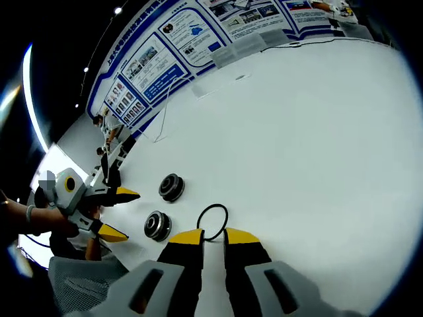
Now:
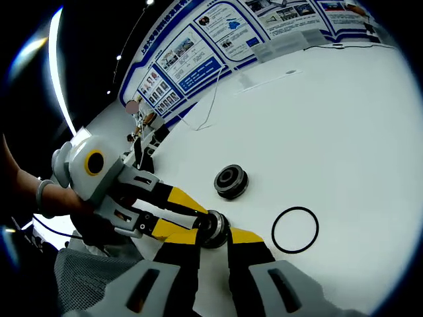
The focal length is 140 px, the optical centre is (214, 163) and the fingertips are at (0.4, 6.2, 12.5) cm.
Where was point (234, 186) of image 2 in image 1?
[171, 191]
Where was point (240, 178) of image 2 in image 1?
[176, 184]
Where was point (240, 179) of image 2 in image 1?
[176, 185]
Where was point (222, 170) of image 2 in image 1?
[164, 179]
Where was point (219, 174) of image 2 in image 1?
[162, 182]
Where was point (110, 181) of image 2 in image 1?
[79, 196]
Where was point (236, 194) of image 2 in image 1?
[175, 197]
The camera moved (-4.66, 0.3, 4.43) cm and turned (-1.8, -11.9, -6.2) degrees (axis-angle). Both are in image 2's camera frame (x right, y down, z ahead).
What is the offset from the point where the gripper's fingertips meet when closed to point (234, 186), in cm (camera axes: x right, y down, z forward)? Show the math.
Match in image 1: (171, 191)
Lens distortion: too large to triangulate
Estimated depth ≈ 15.5 cm
Right of the camera = (x − centre x) × depth ÷ focal length = (234 − 214) × 15.5 ÷ 140 = 2.2 cm
Down from the camera = (y − centre y) × depth ÷ focal length = (186 − 163) × 15.5 ÷ 140 = 2.5 cm
From the fingertips = (right, down, depth) − fingertips = (2.2, 2.5, 15.5) − (0.4, 6.2, 12.5) = (1.8, -3.7, 3.0) cm
Would the fingertips close on that exact spot? no
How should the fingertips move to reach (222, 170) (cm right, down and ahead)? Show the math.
Match in image 1: (164, 179)
Lens distortion: too large to triangulate
Estimated depth ≈ 18.5 cm
Right of the camera = (x − centre x) × depth ÷ focal length = (222 − 214) × 18.5 ÷ 140 = 1.1 cm
Down from the camera = (y − centre y) × depth ÷ focal length = (170 − 163) × 18.5 ÷ 140 = 0.9 cm
From the fingertips = (right, down, depth) − fingertips = (1.1, 0.9, 18.5) − (0.4, 6.2, 12.5) = (0.7, -5.3, 6.0) cm
Would the fingertips close on that exact spot? no
